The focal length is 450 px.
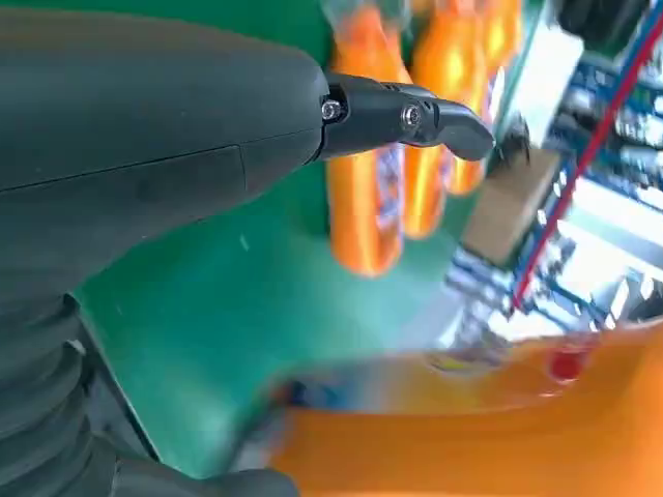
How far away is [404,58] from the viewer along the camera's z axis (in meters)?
0.436

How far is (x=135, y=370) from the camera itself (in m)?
0.367

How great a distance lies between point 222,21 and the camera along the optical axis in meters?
0.267

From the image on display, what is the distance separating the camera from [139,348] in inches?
14.11

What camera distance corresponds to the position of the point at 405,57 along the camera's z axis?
0.437m

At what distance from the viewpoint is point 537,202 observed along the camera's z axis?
0.977 metres
